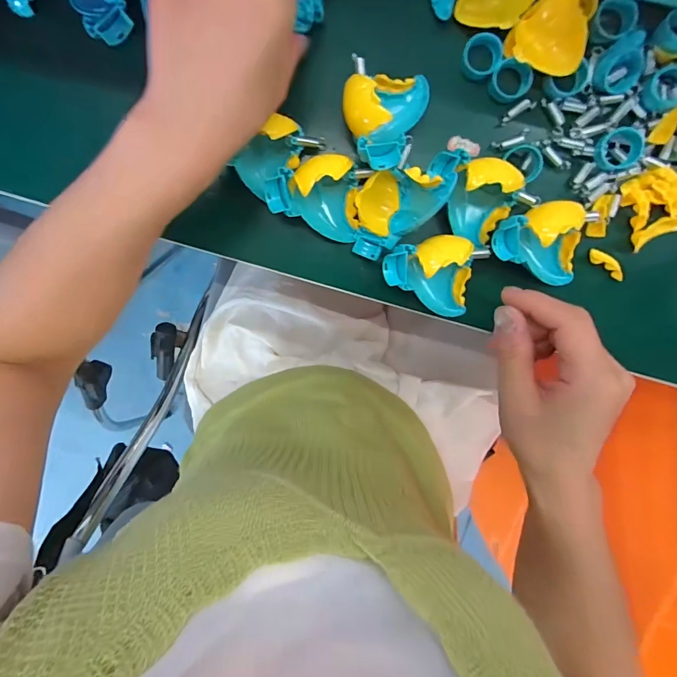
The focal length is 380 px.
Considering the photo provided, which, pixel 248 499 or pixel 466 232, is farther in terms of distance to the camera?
pixel 466 232

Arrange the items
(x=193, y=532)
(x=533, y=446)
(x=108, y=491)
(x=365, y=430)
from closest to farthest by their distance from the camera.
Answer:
(x=193, y=532) < (x=533, y=446) < (x=365, y=430) < (x=108, y=491)

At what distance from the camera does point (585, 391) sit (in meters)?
0.218

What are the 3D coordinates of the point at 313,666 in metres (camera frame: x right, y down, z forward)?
(-0.010, 0.116, 0.144)

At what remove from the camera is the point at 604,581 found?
0.264 m

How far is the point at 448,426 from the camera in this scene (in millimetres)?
478

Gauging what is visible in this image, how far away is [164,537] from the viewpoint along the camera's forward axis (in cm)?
17.5

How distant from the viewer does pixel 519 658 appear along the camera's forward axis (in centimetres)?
18.2

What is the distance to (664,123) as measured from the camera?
264 mm

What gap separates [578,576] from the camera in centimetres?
26.2

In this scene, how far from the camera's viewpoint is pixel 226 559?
164mm

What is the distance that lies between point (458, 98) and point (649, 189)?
0.484 ft

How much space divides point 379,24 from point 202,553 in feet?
1.114

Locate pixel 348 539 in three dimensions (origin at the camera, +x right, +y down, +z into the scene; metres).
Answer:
(0.003, 0.096, 0.192)

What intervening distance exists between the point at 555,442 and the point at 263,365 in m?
0.312

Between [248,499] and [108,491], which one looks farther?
[108,491]

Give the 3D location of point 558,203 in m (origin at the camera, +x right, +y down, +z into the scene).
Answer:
(0.146, -0.091, 0.263)

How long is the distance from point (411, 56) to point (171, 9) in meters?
0.173

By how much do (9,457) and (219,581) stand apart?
0.448 feet

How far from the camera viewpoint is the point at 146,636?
5.49 inches

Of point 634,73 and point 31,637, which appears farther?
point 634,73

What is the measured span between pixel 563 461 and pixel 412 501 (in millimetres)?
120

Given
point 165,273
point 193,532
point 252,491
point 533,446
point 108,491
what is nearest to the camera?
point 193,532
